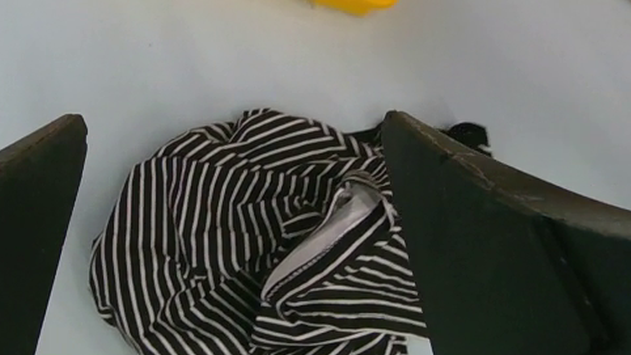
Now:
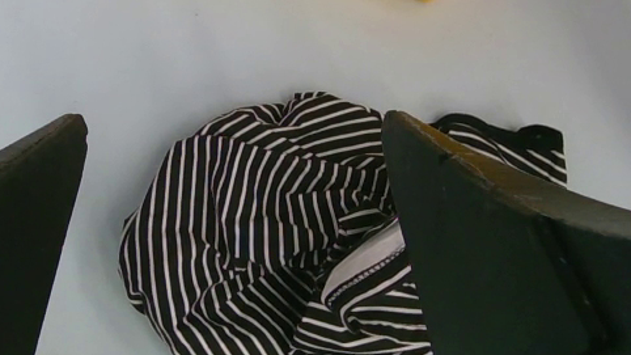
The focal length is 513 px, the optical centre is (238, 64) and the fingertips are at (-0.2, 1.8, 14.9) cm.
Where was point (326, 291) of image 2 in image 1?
[266, 288]
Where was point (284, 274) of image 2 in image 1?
[243, 278]
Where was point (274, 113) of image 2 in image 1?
[225, 131]
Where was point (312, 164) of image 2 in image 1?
[259, 175]
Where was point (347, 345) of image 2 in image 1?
[299, 338]
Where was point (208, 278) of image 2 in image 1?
[171, 288]
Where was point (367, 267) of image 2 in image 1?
[301, 264]
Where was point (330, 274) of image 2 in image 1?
[271, 273]
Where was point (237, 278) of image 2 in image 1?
[199, 285]
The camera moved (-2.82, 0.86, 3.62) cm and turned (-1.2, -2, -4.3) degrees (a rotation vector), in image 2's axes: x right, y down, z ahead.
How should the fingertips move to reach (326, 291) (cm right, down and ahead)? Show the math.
Match in image 1: (266, 288)
Lens distortion: small
Corrected for the turn = (266, 288) rotated by (1.2, 2, 4.3) degrees = (267, 278)
Shift in x = 267 - 326 = -59 px
Pixels from centre = 267 - 238 = 29 px
Depth = (focal length * move right - pixels from centre * move ahead) / shift = (513 * (-2.82) - 29 * 3.62) / (-59) = (-1446.66 - 104.98) / (-59) = -1551.64 / (-59) = 26.3 cm
Right of the camera = (x - centre x) * depth / focal length = (326 - 238) * 26.3 / 513 = 4.5 cm
Down from the camera = (y - centre y) * depth / focal length = (291 - 64) * 26.3 / 513 = 11.6 cm
From the fingertips = (right, down, depth) - fingertips = (4.5, 11.6, 26.3) - (-0.2, 1.8, 14.9) = (4.7, 9.8, 11.4) cm
Would closing now pinch that exact spot? no
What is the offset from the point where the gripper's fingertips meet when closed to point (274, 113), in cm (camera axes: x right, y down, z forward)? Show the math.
Match in image 1: (225, 131)
Lens distortion: small
Corrected for the turn = (225, 131) rotated by (1.2, 2, 4.3) degrees = (238, 120)
Shift in x = 238 - 274 = -36 px
Pixels from centre = 238 - 238 = 0 px
Depth = (focal length * move right - pixels from centre * move ahead) / shift = (513 * (-2.82) - 0 * 3.62) / (-36) = (-1446.66 - 0) / (-36) = -1446.66 / (-36) = 40.2 cm
Right of the camera = (x - centre x) * depth / focal length = (274 - 238) * 40.2 / 513 = 2.8 cm
Down from the camera = (y - centre y) * depth / focal length = (113 - 64) * 40.2 / 513 = 3.8 cm
From the fingertips = (right, down, depth) - fingertips = (2.8, 3.8, 40.2) - (-0.2, 1.8, 14.9) = (3.0, 2.0, 25.3) cm
Would closing now pinch that exact spot? no
